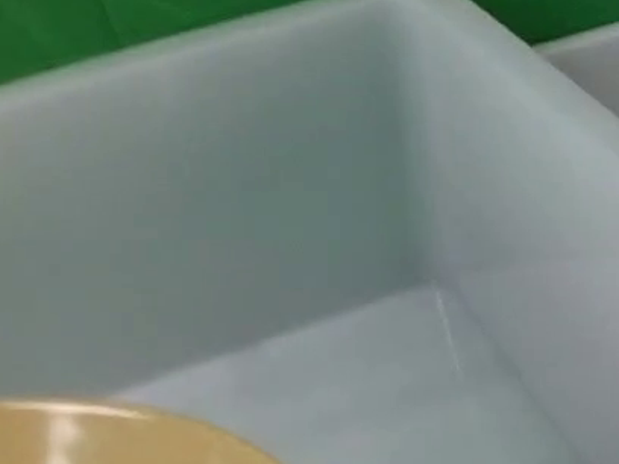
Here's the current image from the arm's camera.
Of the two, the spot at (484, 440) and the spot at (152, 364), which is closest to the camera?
spot at (484, 440)

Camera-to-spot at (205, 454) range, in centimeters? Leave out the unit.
35.5

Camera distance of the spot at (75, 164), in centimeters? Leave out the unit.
64.1

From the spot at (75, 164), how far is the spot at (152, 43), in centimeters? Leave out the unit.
6.8

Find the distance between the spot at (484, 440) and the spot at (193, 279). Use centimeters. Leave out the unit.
17.5

